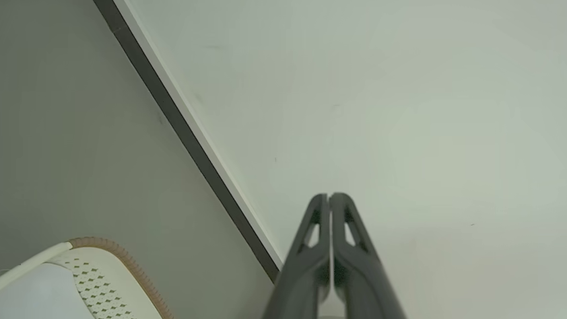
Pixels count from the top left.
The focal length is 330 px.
- Could you estimate how far the basket at column 114, row 304 is from the camera?
[1] 153.5 cm
[2] 45.7 cm
[3] 83.8 cm
[4] 24.9 cm
- 2
- Judging by depth only, is the spot at column 372, row 75 nearer to the viewer than the spot at column 34, row 89?
[1] No
[2] Yes
- 1
- Taking 56 cm as the threshold, is the spot at column 360, row 156 beyond it from the camera?
[1] Yes
[2] No
- 1
- Distance of the basket at column 114, row 304 relative to the spot at column 372, row 75?
[1] 198.3 cm
[2] 58.4 cm
[3] 87.8 cm
[4] 131.9 cm
- 2
- distance from camera to the spot at column 130, row 272?
[1] 20.4 cm
[2] 43.6 cm
- 2
- How much distance lies between the spot at column 131, row 173 and the spot at column 214, row 95, point to point?
[1] 23.8 cm
[2] 36.7 cm
- 1
- Depth of the spot at column 131, row 173 from the viewer?
[1] 66.2 cm
[2] 316.8 cm
[3] 144.8 cm
- 1
